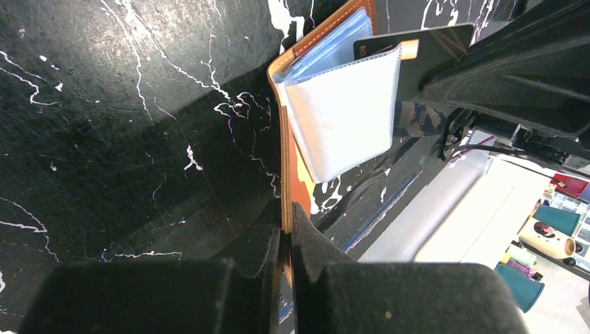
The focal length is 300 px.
- In this image, which is closer: the surface at (551, 49) or the surface at (522, 248)? Reply in plain English.
- I'd say the surface at (551, 49).
- In this image, which is closer: the surface at (246, 220) or the surface at (46, 70)? Reply in plain English.
- I'd say the surface at (46, 70).
- In this image, which is closer: the surface at (319, 47) or the surface at (303, 151)? Reply in plain English.
- I'd say the surface at (319, 47).
